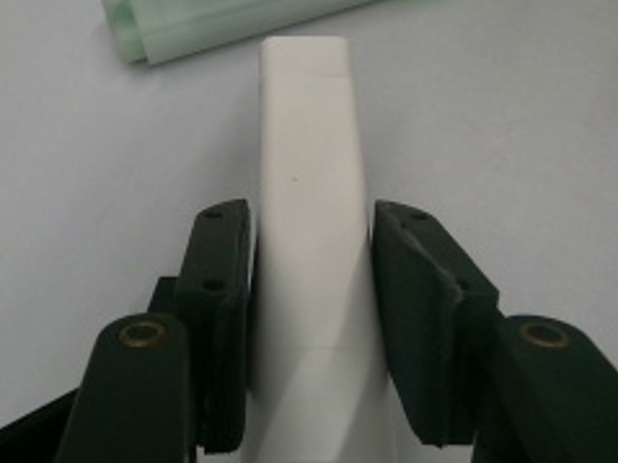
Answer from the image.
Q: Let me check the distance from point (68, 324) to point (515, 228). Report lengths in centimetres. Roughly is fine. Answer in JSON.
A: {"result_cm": 11}
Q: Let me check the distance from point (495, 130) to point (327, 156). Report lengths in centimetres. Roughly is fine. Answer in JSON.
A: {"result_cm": 8}
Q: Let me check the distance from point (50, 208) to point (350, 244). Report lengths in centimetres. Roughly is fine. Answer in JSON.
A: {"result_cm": 9}
